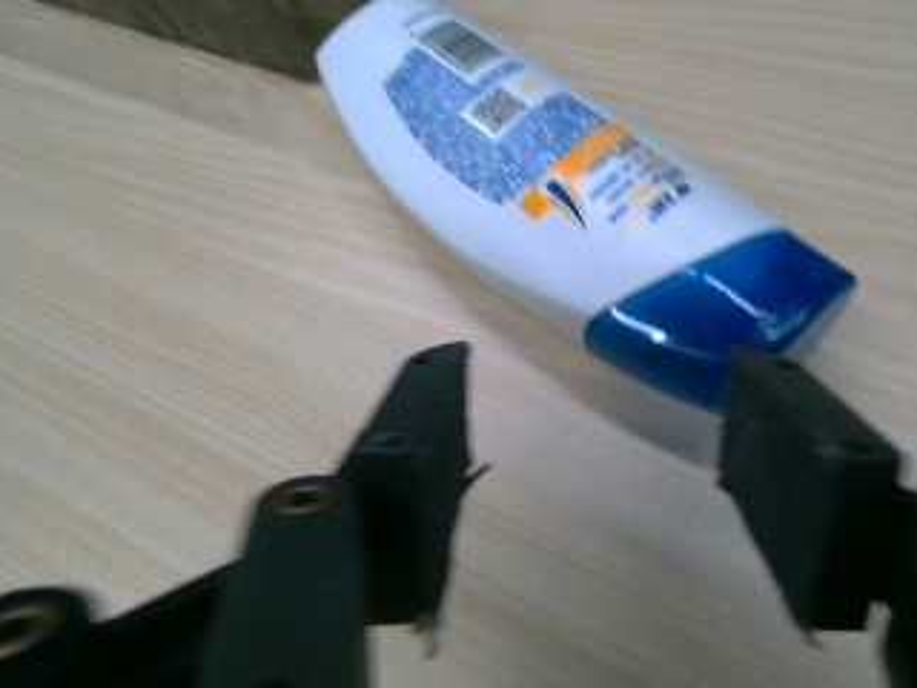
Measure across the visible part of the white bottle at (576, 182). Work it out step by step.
True size ≈ 5.2 cm
Edges: (508, 291), (617, 119)
Size in pixels = √((617 − 508)² + (291 − 119)²) = 204 px
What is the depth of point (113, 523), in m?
0.154
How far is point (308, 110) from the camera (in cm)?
22.5
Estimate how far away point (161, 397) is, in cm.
17.1
